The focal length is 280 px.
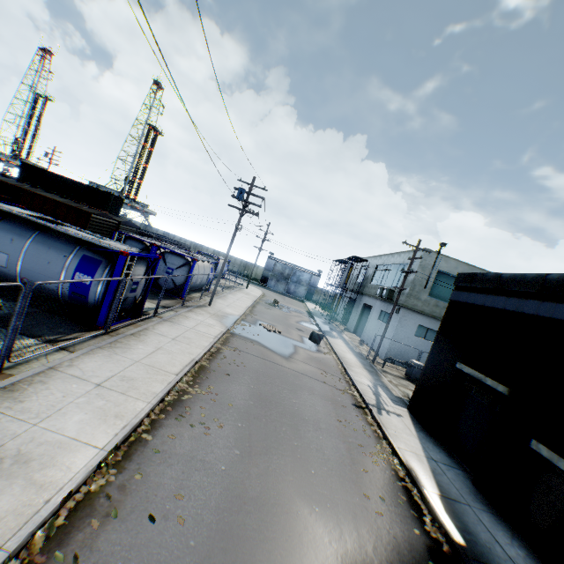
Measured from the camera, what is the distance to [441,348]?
1298cm

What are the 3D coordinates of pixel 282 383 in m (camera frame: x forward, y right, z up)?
(12.04, 0.02, -4.35)

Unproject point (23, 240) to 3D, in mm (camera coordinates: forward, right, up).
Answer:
(10336, -9480, 1534)

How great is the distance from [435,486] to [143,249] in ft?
65.1

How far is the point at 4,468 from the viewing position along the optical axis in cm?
439

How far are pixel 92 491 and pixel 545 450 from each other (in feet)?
34.2

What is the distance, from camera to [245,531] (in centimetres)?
500

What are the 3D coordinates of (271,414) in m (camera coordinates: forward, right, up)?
(9.24, -0.33, -4.35)

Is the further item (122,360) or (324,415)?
(324,415)

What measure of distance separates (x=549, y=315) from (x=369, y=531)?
6.69 meters

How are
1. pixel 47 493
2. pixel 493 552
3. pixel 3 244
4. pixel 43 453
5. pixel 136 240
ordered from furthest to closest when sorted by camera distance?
pixel 136 240 → pixel 3 244 → pixel 493 552 → pixel 43 453 → pixel 47 493

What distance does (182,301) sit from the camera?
1752 cm

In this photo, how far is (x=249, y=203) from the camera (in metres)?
20.3

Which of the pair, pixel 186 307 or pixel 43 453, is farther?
pixel 186 307

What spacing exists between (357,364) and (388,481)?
1169 cm

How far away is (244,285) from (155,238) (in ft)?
54.4

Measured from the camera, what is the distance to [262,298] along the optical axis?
37.7m

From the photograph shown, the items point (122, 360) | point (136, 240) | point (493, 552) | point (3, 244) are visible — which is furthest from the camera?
point (136, 240)

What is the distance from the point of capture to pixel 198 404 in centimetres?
830

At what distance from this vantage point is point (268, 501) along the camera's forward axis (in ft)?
19.0

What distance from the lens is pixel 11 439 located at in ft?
16.1

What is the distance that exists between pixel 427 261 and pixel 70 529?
81.6 feet

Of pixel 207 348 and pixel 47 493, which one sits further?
pixel 207 348
